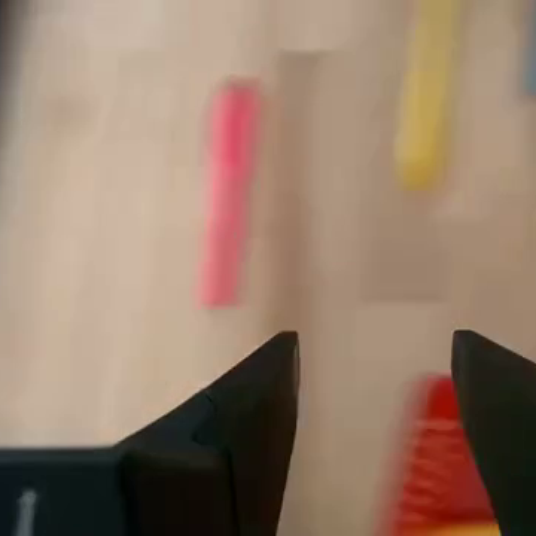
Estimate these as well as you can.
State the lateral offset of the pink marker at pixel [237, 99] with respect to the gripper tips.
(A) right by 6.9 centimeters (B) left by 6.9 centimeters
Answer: B
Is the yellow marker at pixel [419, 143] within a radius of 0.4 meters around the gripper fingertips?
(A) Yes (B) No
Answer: A
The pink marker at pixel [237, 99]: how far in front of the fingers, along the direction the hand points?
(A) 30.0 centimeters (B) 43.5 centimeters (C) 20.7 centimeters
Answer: C
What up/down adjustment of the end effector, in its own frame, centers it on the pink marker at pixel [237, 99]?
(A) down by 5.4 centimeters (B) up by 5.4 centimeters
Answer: B
